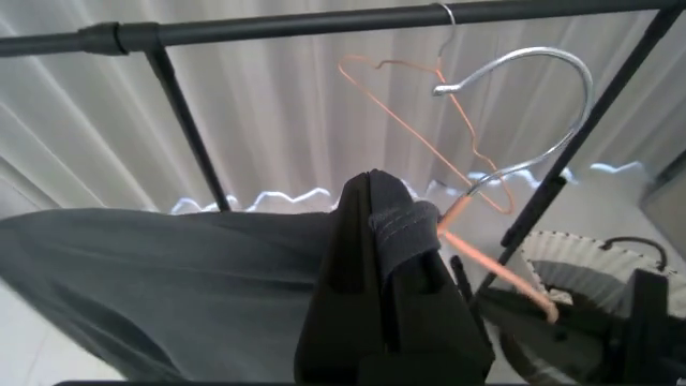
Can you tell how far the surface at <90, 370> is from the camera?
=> I'd say 1.191 m.
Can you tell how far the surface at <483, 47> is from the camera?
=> I'd say 1.102 m.
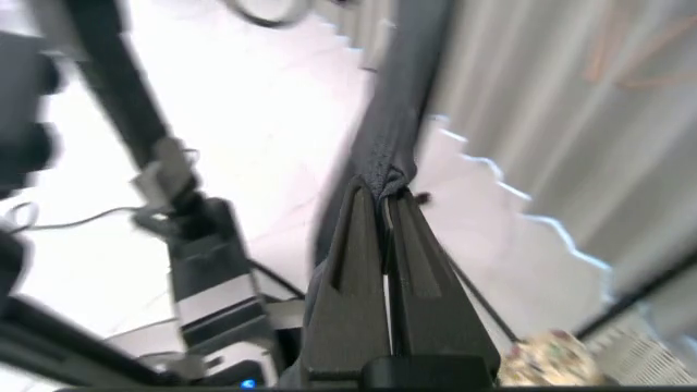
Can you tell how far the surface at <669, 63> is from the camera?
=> I'd say 0.959 m.
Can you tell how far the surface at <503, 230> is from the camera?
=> I'd say 1.410 m.
